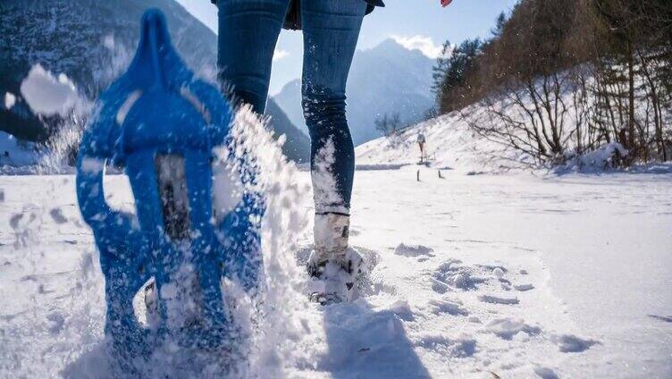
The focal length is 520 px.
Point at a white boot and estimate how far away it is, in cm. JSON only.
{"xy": [333, 261], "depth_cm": 175.5}
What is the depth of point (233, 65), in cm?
174.7
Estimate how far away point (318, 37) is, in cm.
176.6
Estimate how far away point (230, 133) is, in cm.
154.0
